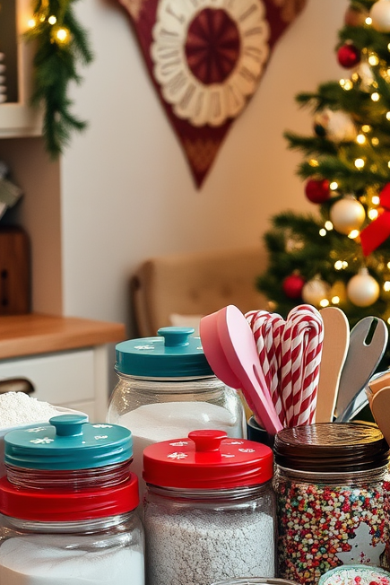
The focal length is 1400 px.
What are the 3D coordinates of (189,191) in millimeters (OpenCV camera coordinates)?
(-16, -304, 4206)

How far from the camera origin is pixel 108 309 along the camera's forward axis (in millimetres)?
4013

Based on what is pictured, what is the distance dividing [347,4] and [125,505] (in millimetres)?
3565

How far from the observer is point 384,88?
3.26 m

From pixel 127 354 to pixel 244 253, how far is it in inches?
111

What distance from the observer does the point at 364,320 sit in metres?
1.43

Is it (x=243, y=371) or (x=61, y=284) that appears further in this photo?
(x=61, y=284)

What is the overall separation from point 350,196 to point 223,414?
200cm

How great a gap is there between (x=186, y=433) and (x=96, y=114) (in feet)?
8.66

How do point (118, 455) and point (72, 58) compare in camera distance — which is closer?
point (118, 455)

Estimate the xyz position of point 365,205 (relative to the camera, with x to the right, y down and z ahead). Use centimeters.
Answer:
(41, -21, 334)

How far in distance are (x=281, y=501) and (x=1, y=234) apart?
8.89ft

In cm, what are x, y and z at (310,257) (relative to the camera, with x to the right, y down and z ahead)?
(28, -8, 342)

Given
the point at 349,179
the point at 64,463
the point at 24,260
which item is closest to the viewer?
the point at 64,463

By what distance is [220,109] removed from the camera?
4.23m

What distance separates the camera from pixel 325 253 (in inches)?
135

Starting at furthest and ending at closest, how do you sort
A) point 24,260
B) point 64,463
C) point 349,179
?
point 24,260 > point 349,179 > point 64,463

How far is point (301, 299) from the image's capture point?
3.44m

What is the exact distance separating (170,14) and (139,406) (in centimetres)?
277

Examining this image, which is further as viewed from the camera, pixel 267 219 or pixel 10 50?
pixel 267 219

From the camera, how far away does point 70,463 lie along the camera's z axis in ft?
3.98

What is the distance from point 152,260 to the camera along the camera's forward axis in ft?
13.1

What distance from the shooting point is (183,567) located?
4.10 ft
